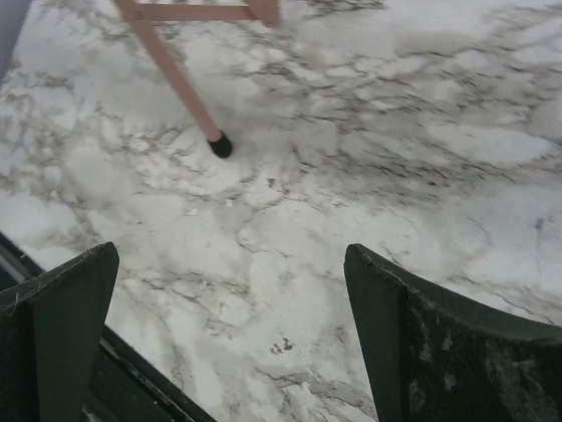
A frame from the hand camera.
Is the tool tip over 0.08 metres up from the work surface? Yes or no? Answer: Yes.
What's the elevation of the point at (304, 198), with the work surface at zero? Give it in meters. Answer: About 0.000 metres.
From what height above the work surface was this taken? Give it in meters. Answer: About 0.306 metres.
